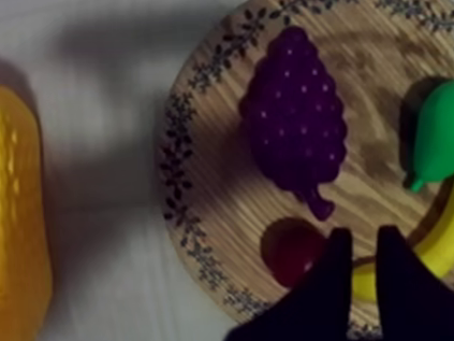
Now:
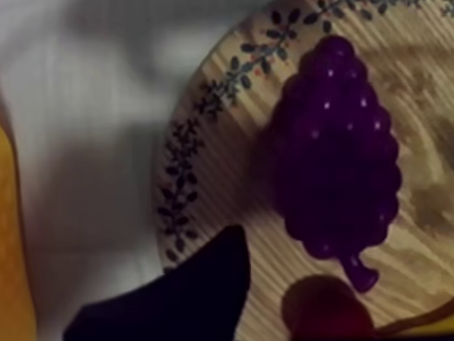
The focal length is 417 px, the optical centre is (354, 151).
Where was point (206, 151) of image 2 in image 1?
[198, 117]
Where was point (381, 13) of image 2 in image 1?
[328, 8]
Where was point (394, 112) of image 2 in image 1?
[341, 82]
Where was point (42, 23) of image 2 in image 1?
[64, 24]
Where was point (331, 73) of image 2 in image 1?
[290, 52]
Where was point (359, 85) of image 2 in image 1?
[311, 60]
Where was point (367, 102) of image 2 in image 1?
[317, 72]
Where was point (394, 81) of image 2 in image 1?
[341, 60]
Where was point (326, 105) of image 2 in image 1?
[287, 75]
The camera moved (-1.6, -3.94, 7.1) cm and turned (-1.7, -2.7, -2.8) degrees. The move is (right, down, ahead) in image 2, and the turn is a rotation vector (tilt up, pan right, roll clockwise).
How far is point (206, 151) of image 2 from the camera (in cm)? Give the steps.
Match in image 1: (198, 117)
Lens distortion: too large to triangulate
Depth by eye: about 23.2 cm
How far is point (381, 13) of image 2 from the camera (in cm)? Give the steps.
Match in image 1: (328, 8)
Lens distortion: too large to triangulate
Depth by eye: about 24.1 cm
